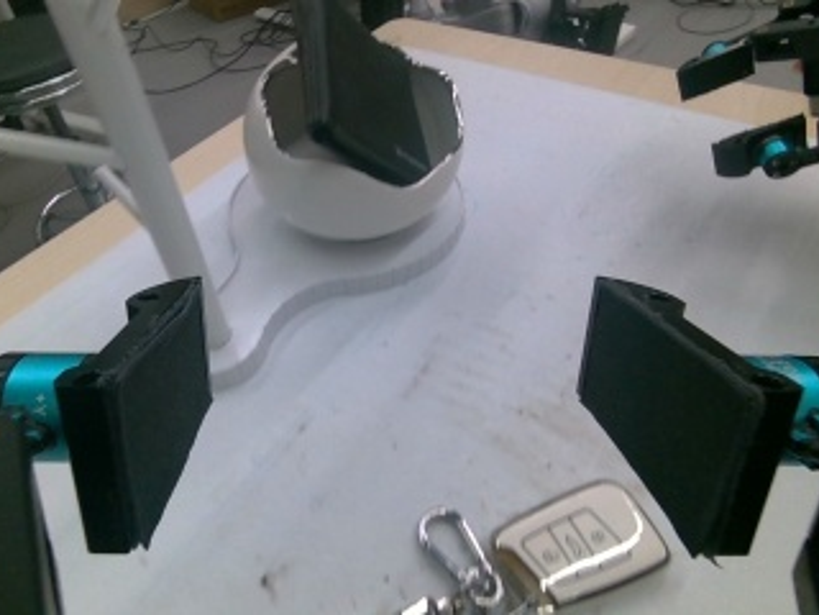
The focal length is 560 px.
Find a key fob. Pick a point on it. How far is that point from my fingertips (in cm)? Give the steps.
Where the fingertips would meet: at (393, 344), depth ~ 11.4 cm
Key fob: at (582, 544), depth ~ 22.4 cm
Ahead = object depth - fingertip depth = 22.4 - 11.4 = 11.0 cm
Right of the fingertips ~ 8.6 cm
Down from the fingertips ~ 8.9 cm
Straight-line distance = sqrt(ahead**2 + right**2 + down**2) = sqrt(11.0**2 + 8.6**2 + 8.9**2) = 16.6 cm
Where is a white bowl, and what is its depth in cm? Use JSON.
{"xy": [323, 196], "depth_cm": 30.9}
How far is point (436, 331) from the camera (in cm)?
32.6
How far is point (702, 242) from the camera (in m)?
0.360
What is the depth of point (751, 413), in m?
0.066
